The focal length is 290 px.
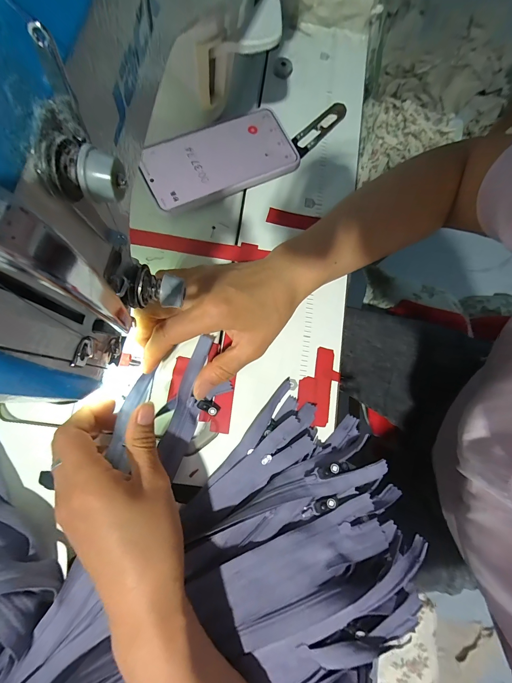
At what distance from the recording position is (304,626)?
0.205 metres

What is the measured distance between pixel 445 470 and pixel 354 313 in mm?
251

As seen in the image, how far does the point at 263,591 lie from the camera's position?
0.215 metres

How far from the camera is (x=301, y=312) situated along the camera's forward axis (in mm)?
291

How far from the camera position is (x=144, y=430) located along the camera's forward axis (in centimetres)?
21.7

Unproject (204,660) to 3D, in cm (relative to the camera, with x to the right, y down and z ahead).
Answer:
(-3.3, 19.9, 18.0)

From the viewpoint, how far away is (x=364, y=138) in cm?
67.8

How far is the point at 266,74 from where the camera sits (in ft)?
1.046

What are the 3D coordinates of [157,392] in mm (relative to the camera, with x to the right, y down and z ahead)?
(-90, 47, 264)

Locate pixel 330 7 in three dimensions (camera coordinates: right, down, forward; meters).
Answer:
(0.085, -0.381, 0.329)

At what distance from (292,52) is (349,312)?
339mm

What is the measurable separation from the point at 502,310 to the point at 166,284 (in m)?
0.689

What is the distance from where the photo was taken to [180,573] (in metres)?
0.183

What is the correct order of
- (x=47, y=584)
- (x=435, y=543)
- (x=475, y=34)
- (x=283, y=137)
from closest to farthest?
1. (x=47, y=584)
2. (x=283, y=137)
3. (x=435, y=543)
4. (x=475, y=34)

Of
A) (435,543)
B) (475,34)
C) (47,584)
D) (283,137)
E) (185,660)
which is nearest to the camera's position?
(185,660)

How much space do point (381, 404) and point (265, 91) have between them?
467 millimetres

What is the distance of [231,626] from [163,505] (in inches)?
4.39

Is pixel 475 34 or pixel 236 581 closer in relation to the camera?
pixel 236 581

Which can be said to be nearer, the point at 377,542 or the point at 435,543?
the point at 377,542

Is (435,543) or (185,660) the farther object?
(435,543)

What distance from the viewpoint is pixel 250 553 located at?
0.228m

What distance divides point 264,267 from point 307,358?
3.89 inches

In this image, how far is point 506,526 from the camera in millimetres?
228
